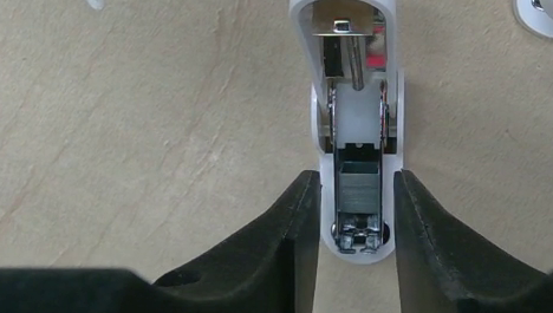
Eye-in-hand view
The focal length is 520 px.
(1) Estimate the real-world distance between the spot at pixel (521, 250) and the spot at pixel (370, 18). (Unit: cm) Use a full sentence.
Solution: The estimated distance from the spot at pixel (370, 18) to the spot at pixel (521, 250) is 10.9 cm.
(2) depth of the spot at pixel (349, 237)
(Unit: cm) Use a full sentence.
Solution: The z-distance from the camera to the spot at pixel (349, 237) is 16.3 cm.
(3) I'd like the distance from the camera to the spot at pixel (376, 302). (Unit: cm) Use a full sentence.
Solution: The spot at pixel (376, 302) has a depth from the camera of 18.3 cm.
